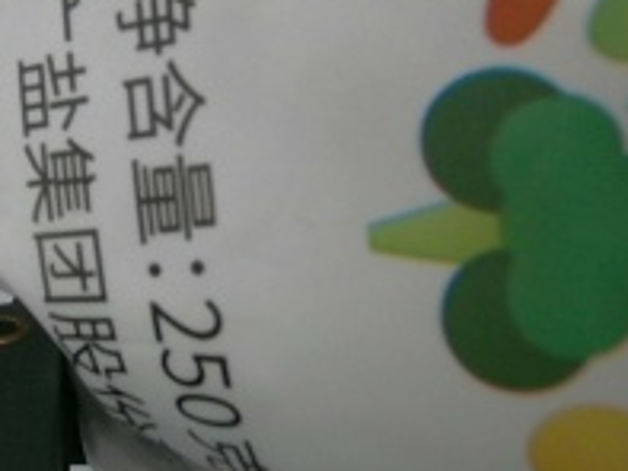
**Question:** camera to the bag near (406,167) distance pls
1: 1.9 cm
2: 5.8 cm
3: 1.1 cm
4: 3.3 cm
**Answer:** 2

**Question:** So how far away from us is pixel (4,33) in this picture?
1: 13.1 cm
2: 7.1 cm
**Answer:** 2

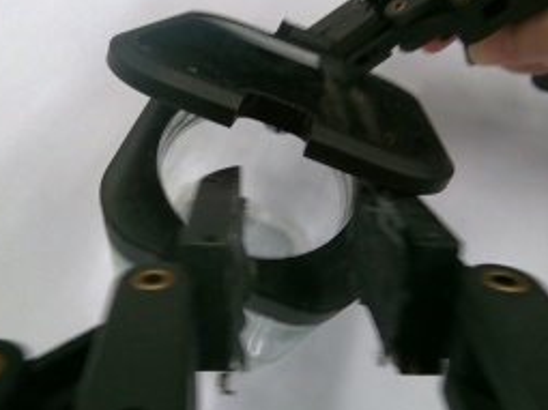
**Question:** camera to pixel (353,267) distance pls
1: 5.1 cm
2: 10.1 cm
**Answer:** 2

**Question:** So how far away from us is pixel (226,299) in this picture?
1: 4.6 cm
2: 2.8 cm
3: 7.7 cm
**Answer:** 3

